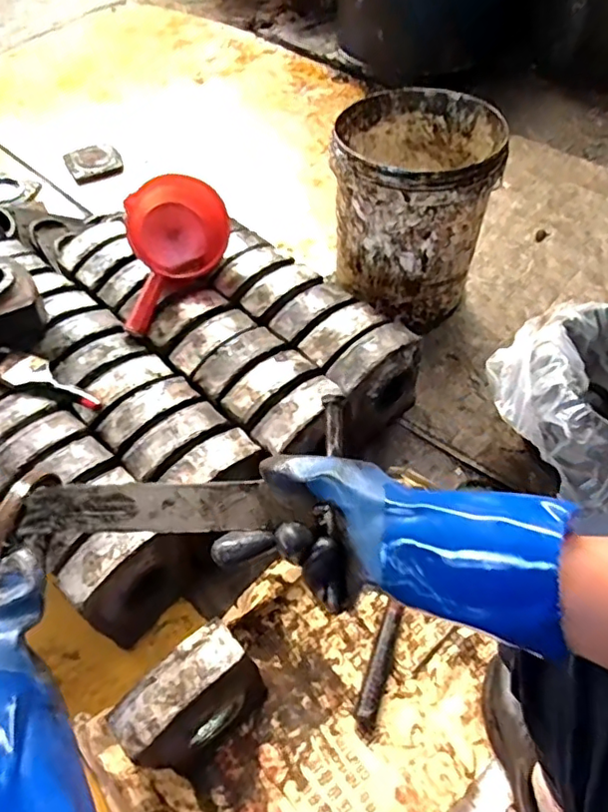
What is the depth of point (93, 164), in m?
1.490
